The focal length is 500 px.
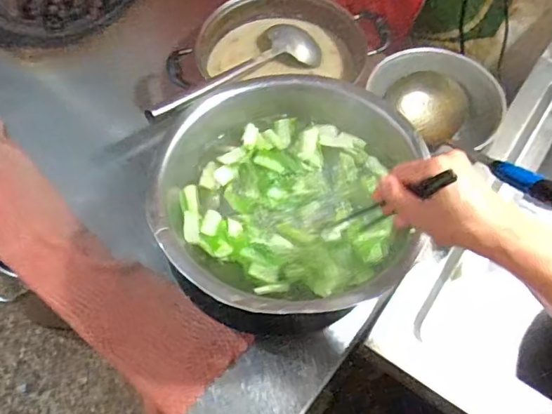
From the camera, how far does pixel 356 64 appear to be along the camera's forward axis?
2.679ft

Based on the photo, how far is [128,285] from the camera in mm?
673

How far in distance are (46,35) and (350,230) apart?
702mm

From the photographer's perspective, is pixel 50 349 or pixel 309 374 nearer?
pixel 309 374

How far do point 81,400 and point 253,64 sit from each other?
3.406 ft

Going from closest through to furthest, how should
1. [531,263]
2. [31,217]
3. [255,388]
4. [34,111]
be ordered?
[531,263] < [255,388] < [31,217] < [34,111]

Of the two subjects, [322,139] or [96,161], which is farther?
[96,161]

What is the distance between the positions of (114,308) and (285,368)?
0.776 feet

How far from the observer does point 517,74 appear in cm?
89.5

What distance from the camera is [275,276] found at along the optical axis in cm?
56.9

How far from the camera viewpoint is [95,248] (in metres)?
0.696

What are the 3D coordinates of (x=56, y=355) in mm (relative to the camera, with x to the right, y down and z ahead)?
(-603, 408, 1373)

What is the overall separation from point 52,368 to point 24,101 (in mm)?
840

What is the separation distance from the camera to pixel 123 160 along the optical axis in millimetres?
771

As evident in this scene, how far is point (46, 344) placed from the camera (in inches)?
54.51

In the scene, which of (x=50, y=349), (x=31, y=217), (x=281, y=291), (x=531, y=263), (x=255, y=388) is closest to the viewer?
(x=531, y=263)

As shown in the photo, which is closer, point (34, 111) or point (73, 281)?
point (73, 281)

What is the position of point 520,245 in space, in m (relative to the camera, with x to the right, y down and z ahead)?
(0.190, 0.030, 0.389)

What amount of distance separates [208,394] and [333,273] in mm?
215

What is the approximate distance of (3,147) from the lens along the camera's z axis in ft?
2.569

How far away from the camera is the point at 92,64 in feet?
2.897

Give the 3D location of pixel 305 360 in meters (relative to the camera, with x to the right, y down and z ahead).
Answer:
(0.037, 0.193, 0.629)

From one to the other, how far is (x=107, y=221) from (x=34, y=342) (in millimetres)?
869
